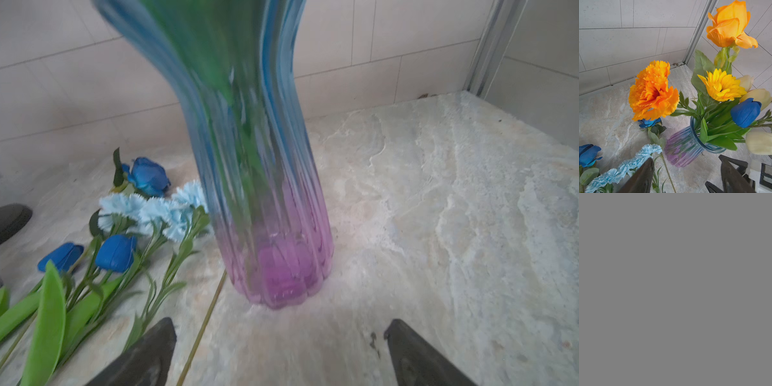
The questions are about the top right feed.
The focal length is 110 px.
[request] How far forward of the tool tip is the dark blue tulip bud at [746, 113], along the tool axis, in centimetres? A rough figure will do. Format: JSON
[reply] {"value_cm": 7}
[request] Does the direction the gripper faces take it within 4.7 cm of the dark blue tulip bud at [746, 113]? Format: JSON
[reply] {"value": false}
